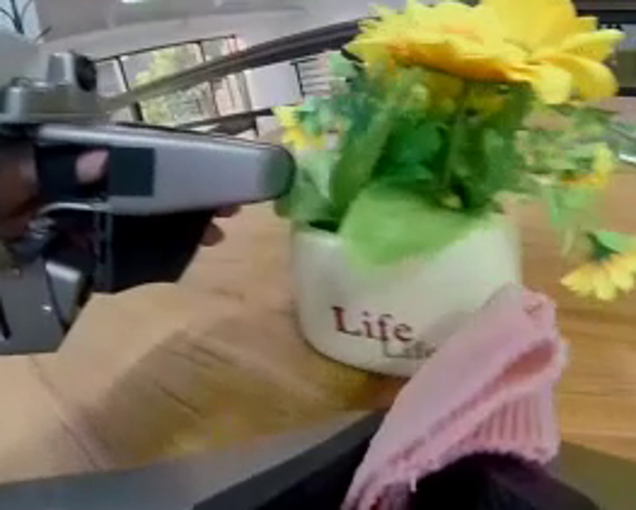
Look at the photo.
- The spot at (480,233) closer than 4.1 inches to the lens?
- no
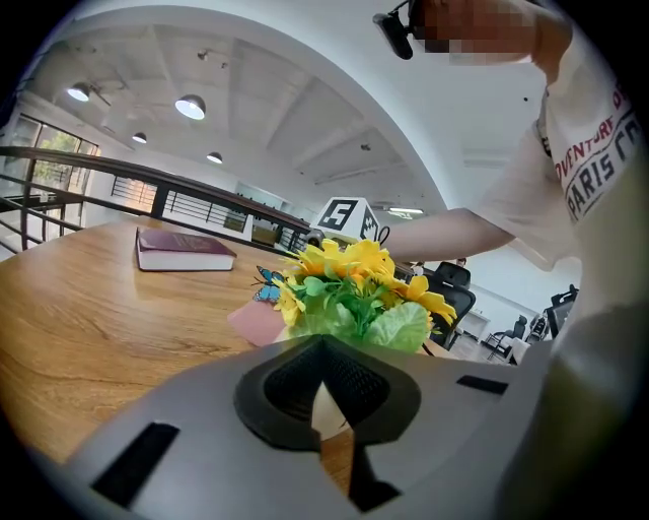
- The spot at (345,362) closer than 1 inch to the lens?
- no
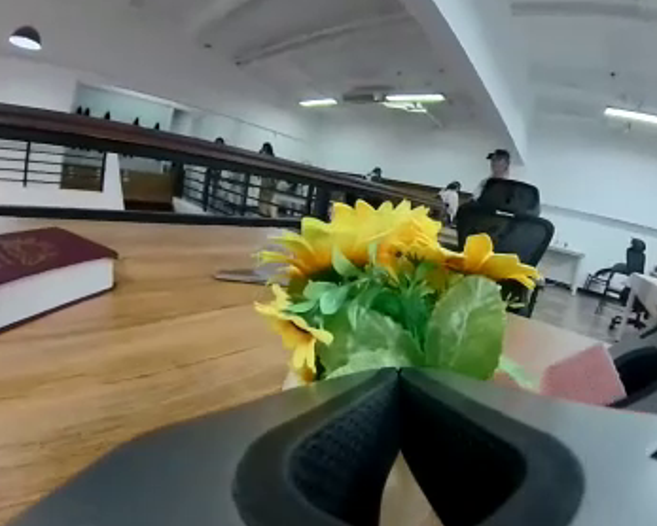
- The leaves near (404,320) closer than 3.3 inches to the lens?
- no
